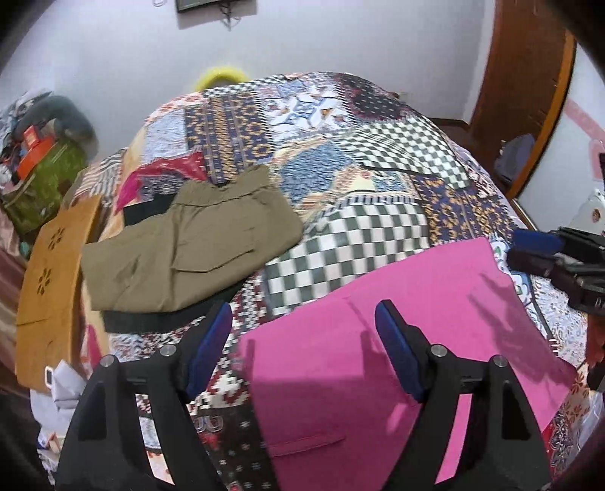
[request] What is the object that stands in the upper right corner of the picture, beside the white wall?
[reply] A brown wooden door
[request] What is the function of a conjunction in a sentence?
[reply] A conjunction joins words, phrases or clauses together.
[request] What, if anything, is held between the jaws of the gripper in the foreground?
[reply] Nothing appears to be held
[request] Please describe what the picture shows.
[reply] The picture shows a bed with a patchwork-patterned cover on which folded garments and a pink cloth are laid, with black gripper jaws in the foreground.
[request] depth from camera for the spot at (392, 90)
Use centimetres. Just the number.
[reply] 133.6
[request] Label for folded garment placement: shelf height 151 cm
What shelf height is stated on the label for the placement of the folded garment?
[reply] 151 cm
